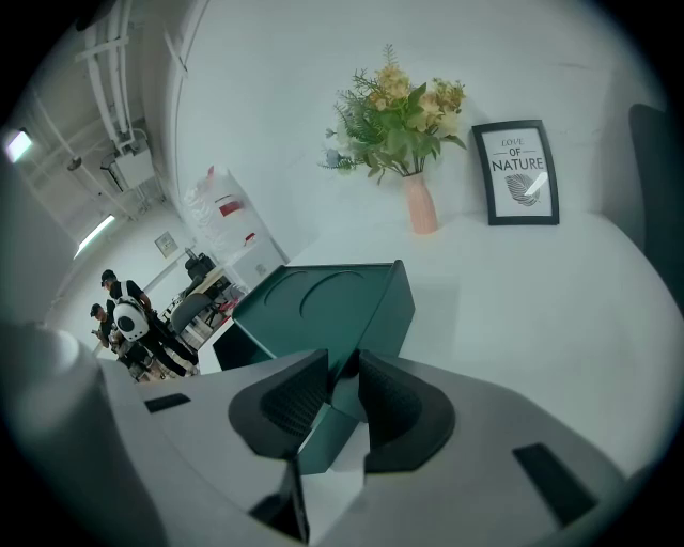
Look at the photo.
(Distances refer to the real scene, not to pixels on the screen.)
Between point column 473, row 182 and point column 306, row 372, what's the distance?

44.5 centimetres

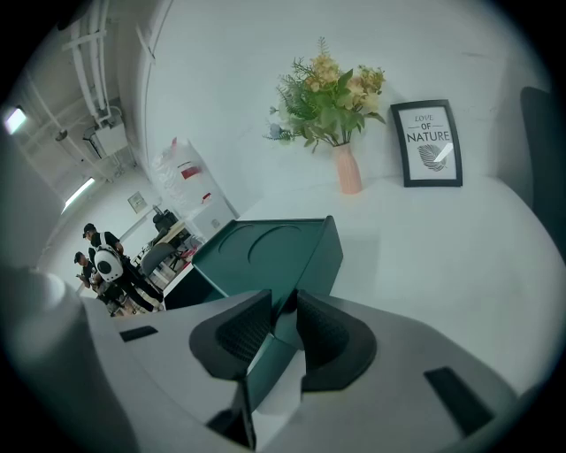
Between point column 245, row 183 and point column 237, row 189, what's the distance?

10.5 centimetres

